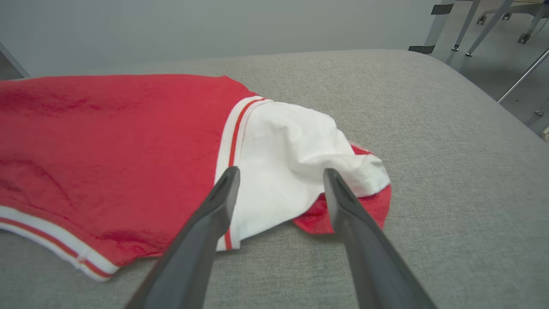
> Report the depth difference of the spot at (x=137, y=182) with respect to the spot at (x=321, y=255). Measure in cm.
about 3.1 cm
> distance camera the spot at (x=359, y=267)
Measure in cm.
about 6.7 cm
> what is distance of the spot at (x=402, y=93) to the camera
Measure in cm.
about 26.0 cm
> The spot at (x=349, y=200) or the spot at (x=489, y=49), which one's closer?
the spot at (x=349, y=200)
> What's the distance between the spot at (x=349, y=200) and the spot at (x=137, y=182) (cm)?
about 16.3 cm
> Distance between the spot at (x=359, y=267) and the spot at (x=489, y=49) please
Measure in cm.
about 197.8 cm
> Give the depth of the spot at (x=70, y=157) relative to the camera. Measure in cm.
about 18.0 cm
